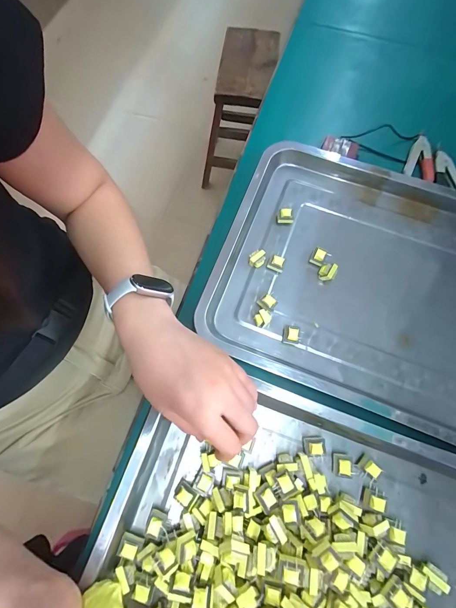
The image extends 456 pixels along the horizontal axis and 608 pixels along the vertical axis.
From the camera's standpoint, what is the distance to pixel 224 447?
248mm

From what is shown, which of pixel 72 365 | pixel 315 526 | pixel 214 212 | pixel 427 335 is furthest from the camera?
pixel 214 212

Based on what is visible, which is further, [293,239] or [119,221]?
[293,239]

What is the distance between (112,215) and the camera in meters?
0.328

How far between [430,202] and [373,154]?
10.7cm

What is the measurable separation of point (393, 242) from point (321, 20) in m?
0.449

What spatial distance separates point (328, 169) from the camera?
1.273 ft

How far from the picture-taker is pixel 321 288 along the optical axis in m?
0.363

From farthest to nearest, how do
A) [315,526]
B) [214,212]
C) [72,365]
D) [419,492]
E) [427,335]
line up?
[214,212] > [72,365] > [427,335] > [419,492] > [315,526]

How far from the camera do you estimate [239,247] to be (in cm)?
37.2

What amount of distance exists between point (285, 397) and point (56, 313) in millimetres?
290

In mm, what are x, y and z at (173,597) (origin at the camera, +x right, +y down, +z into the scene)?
(-45, 237, 244)

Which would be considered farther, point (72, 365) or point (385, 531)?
point (72, 365)

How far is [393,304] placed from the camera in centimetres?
35.1

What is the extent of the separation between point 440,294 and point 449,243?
70 millimetres

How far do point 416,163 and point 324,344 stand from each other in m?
0.293

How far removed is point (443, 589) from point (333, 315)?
0.250 m

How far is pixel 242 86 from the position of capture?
3.000ft

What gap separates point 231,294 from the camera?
35.7cm

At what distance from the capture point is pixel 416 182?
37.5 cm

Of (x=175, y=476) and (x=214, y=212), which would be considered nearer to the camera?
(x=175, y=476)

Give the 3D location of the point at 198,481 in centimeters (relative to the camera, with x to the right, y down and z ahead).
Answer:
(-2.9, 17.0, 28.7)

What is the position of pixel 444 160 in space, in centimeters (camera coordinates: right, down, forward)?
(28.9, -19.2, 40.1)
